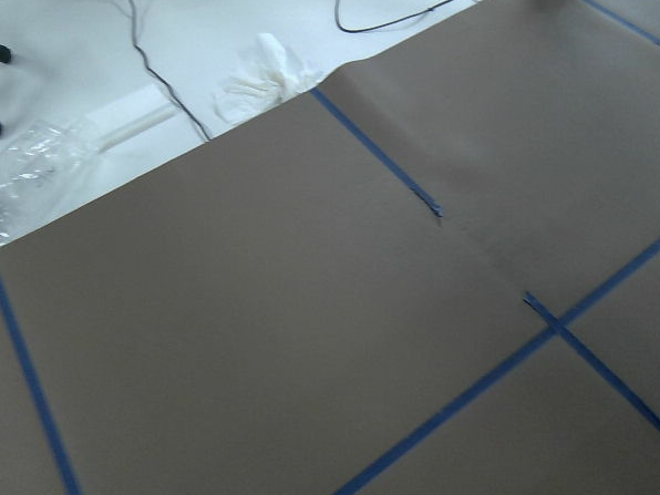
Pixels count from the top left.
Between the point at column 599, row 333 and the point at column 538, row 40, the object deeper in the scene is the point at column 538, row 40.
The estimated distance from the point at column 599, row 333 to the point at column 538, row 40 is 40.5 centimetres.
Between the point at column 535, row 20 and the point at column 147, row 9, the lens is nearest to the point at column 535, row 20.
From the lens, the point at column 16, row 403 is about 44.1 centimetres away.
